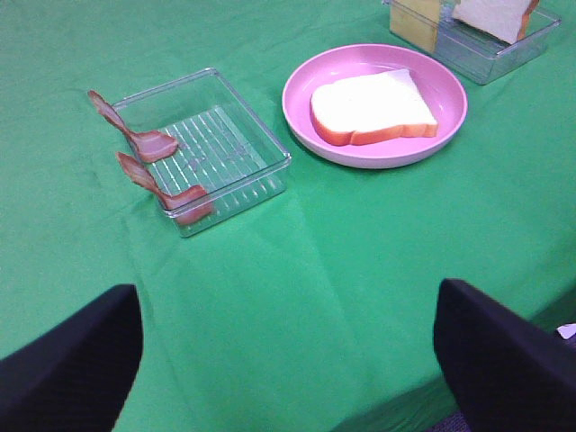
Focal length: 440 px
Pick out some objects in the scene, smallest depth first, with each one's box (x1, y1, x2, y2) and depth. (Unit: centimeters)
- bread slice: [310, 68, 438, 146], 50.4 cm
- clear plastic tray: [113, 68, 291, 237], 51.6 cm
- pink plate: [283, 44, 467, 168], 53.4 cm
- clear plastic tray: [382, 0, 561, 85], 55.3 cm
- bread slice: [390, 0, 441, 53], 60.0 cm

